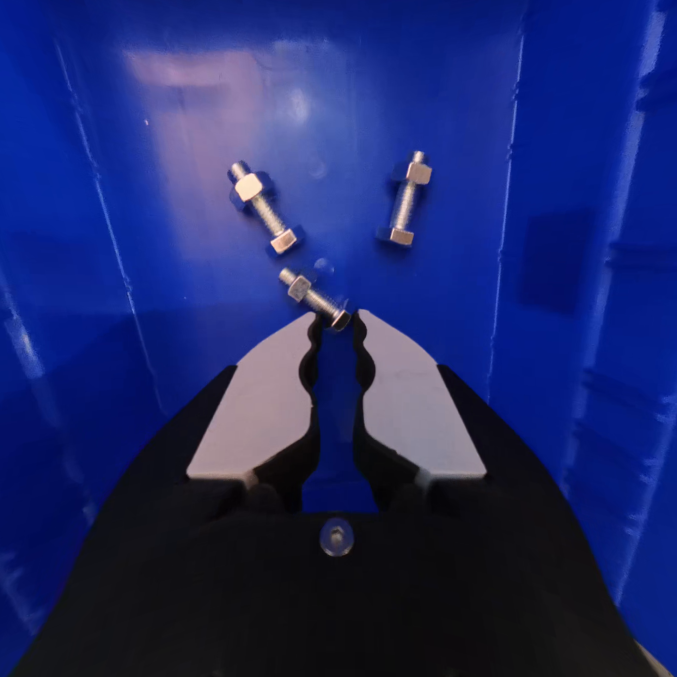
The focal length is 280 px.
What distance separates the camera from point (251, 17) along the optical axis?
0.11m

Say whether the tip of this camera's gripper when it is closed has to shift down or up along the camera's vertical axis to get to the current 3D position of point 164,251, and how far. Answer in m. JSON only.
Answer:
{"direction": "up", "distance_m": 0.029}

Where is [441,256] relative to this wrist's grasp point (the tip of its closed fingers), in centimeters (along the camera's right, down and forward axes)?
(5.2, -3.1, 0.1)

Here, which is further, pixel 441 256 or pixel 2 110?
pixel 441 256

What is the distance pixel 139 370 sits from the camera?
0.452ft

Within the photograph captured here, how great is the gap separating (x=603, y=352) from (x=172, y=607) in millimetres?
141

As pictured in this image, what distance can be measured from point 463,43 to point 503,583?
18.0cm

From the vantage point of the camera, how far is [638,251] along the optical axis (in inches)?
3.58

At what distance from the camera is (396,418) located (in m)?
0.07

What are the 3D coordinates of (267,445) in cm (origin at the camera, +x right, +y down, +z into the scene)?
(-1.7, 2.6, 6.8)

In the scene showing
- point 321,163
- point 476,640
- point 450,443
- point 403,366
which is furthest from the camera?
point 321,163

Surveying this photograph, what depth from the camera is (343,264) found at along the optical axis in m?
0.14

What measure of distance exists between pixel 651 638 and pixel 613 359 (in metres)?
0.10

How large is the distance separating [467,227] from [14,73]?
0.18 m

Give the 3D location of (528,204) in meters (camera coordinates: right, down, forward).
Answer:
(0.085, -0.060, 0.128)

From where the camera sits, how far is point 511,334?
146 mm

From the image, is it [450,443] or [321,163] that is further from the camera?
[321,163]

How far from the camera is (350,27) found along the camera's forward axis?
114 millimetres

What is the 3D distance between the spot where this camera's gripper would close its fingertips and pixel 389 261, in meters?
0.04

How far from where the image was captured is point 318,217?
0.434 ft

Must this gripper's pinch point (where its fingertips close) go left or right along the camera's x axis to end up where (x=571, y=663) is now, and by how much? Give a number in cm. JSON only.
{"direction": "right", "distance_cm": 3.0}

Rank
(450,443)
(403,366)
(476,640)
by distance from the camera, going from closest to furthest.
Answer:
(476,640), (450,443), (403,366)

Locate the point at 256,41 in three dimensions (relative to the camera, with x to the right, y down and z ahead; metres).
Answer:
(-0.032, -0.117, 0.112)

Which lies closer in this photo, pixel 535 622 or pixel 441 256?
pixel 535 622

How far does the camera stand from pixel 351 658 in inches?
1.47

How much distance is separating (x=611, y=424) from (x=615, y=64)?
120 millimetres

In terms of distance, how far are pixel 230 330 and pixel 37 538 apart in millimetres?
94
